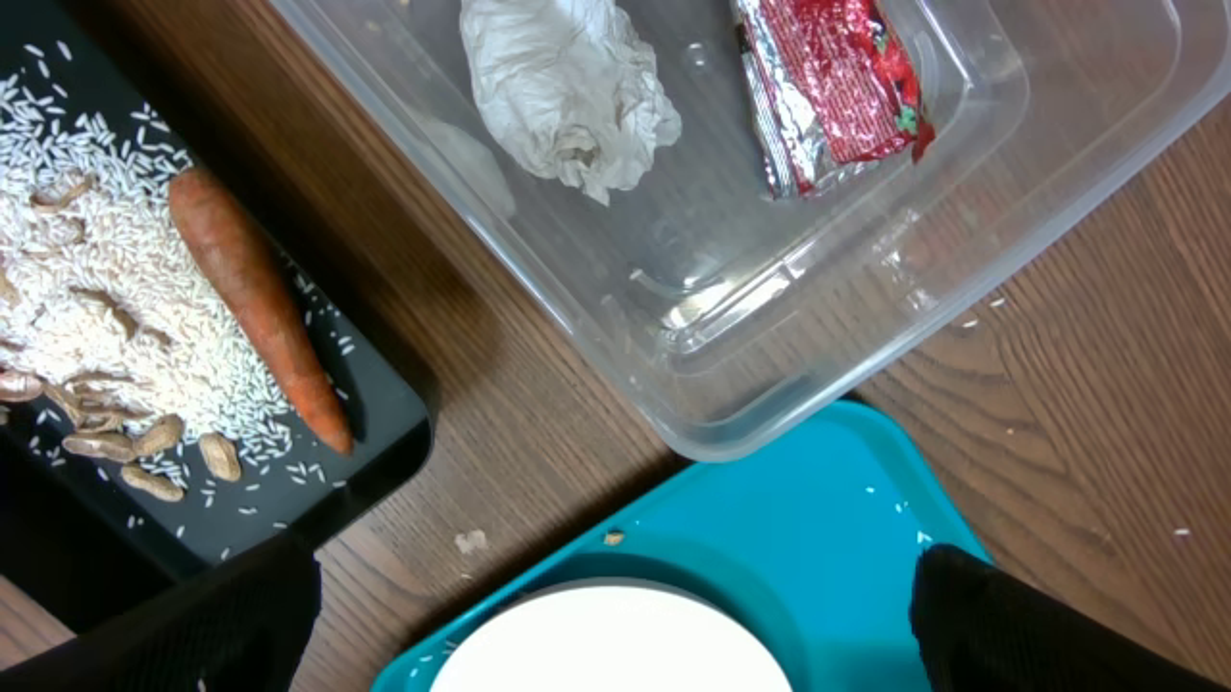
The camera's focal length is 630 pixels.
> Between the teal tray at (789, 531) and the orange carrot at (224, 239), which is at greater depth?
the teal tray
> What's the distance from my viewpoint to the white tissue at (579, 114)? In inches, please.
8.2in
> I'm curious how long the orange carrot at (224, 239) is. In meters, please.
0.117m
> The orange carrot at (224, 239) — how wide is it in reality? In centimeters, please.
2.2cm
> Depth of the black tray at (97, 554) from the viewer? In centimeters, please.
28.1cm
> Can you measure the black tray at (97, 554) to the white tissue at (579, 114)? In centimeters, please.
29.1cm
